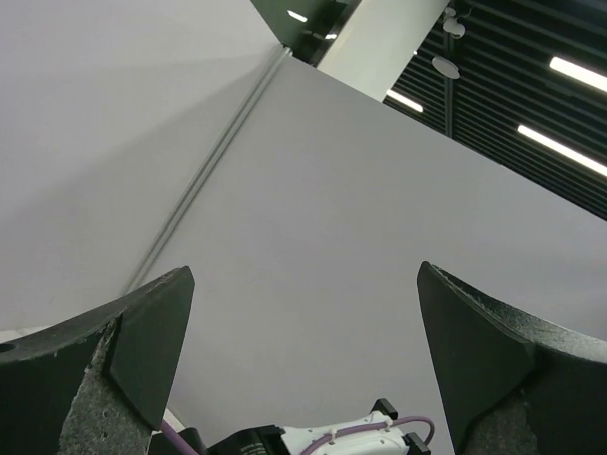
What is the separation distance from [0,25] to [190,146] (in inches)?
19.08

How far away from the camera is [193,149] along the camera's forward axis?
1029 mm

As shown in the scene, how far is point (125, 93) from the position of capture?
781 millimetres

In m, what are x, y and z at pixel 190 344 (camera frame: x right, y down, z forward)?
(-0.303, 0.314, 1.057)

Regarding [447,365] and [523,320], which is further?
[447,365]

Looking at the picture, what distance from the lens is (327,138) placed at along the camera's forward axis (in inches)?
39.69

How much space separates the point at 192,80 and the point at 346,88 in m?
0.382

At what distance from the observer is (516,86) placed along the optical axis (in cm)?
259.9

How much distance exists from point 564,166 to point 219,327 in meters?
3.075

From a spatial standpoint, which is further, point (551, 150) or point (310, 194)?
point (551, 150)

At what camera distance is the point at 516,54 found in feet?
7.672

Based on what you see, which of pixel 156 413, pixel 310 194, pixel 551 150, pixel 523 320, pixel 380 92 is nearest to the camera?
pixel 523 320

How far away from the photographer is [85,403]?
0.078 metres

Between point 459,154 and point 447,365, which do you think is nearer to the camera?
point 447,365

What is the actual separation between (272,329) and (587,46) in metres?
2.168

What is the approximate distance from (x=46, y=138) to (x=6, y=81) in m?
0.121

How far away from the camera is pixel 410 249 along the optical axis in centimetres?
90.6

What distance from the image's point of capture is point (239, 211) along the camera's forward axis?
1.062 metres

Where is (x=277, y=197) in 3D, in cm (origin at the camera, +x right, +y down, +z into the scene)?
(-6.7, -7.8, 103.1)

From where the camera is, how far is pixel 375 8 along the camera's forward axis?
189.2cm

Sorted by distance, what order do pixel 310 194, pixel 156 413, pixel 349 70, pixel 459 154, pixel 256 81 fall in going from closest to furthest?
pixel 156 413 → pixel 459 154 → pixel 310 194 → pixel 256 81 → pixel 349 70

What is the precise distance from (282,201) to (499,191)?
1.687ft

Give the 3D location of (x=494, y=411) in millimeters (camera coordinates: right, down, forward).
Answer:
(43, 41, 87)
